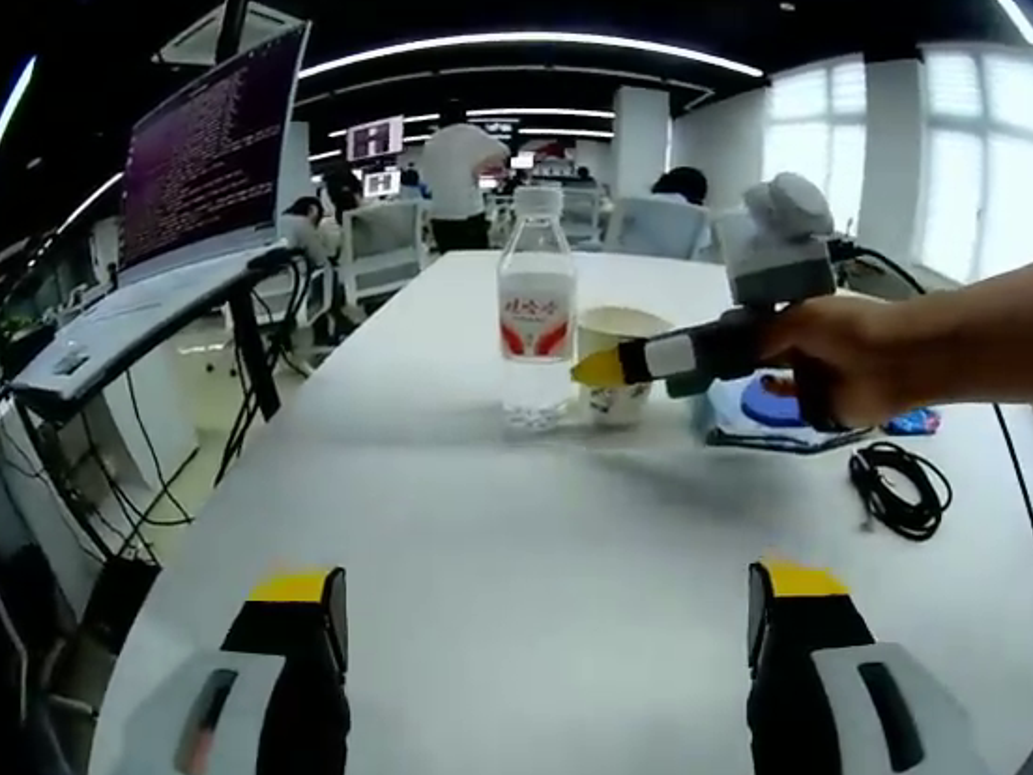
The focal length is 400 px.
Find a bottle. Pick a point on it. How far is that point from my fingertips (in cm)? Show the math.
Where the fingertips would meet: pixel (528, 557), depth ≈ 12.4 cm
Bottle: pixel (536, 283), depth ≈ 24.5 cm
Ahead = object depth - fingertip depth = 24.5 - 12.4 = 12.1 cm
Right of the fingertips ≈ 0.3 cm
Down from the fingertips ≈ -12.7 cm
Total distance = √(ahead² + right² + down²) = √(12.1² + 0.3² + (-12.7)²) = 17.5 cm
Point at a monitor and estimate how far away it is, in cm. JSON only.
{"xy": [373, 139], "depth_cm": 251.8}
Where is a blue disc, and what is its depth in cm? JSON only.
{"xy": [777, 410], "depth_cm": 31.3}
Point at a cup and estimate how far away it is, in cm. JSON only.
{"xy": [614, 405], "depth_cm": 29.5}
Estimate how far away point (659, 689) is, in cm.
13.6
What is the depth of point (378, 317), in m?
0.54
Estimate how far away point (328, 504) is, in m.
0.23
